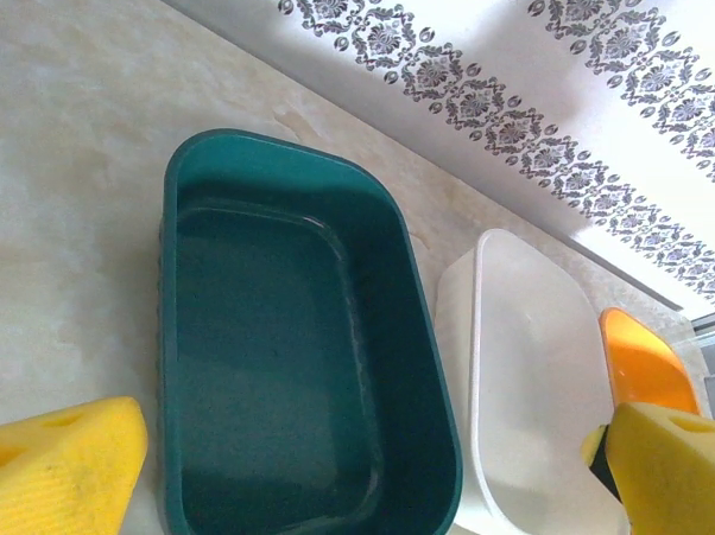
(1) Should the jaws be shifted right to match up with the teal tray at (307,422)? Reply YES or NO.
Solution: NO
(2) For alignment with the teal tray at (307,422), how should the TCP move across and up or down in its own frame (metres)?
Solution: Left by 0.043 metres, down by 0.153 metres.
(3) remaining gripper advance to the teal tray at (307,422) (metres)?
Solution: 0.148 metres.
